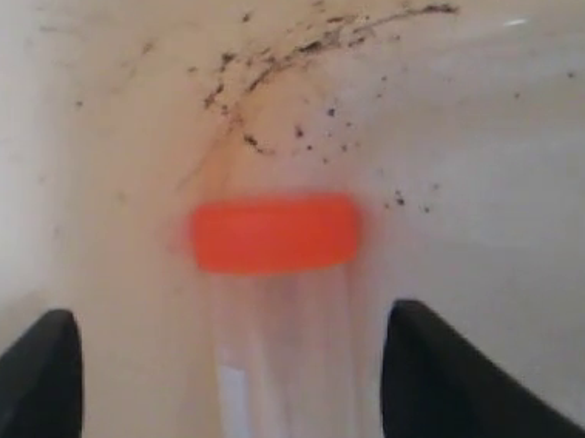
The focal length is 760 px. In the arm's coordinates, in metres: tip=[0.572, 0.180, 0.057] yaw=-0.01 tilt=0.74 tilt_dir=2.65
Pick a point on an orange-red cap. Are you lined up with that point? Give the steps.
Orange-red cap: pixel (278, 236)
Going straight down, the gripper lands at: (369, 305)
Offset right in the picture ≈ -0.013 m
Offset up in the picture ≈ 0.015 m
Picture right, in the arm's axes = (cos(yaw), sin(yaw)) = (cos(-0.01), sin(-0.01)) = (1.000, -0.010)
Picture up, in the arm's axes = (-sin(yaw), cos(yaw)) = (0.010, 1.000)
Move = offset right × picture right + offset up × picture up = -0.013 × (1.000, -0.010) + 0.015 × (0.010, 1.000) = (-0.013, 0.015) m
New position = tip + move = (0.572, 0.180) + (-0.013, 0.015) = (0.559, 0.195) m
Distance to move = √((-0.013)² + 0.015²) = 0.01985 m
Lined up (within 0.02 m)? 0.01985 < 0.02, so yes
